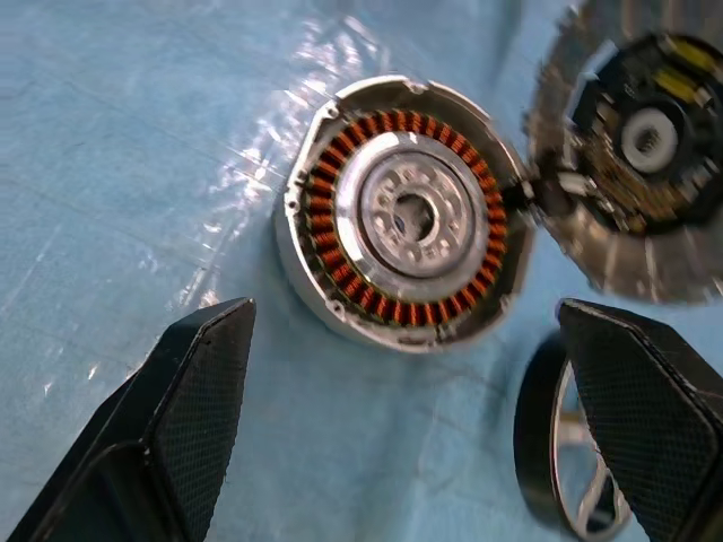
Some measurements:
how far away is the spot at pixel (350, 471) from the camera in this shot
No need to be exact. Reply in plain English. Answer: Around 0.16 m.
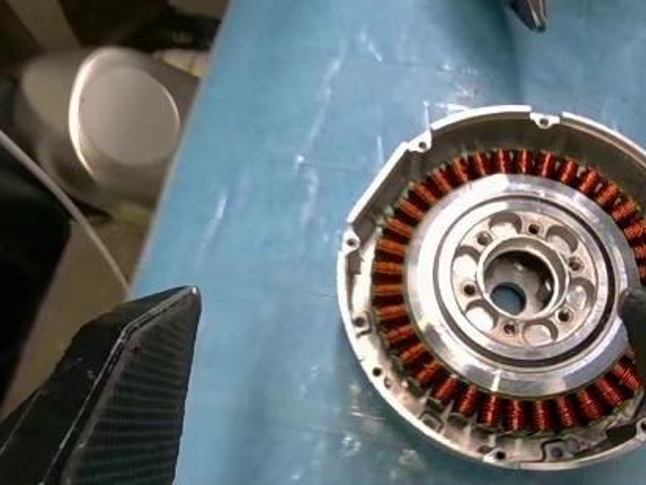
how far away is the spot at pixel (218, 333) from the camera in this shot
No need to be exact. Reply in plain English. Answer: Around 0.19 m.
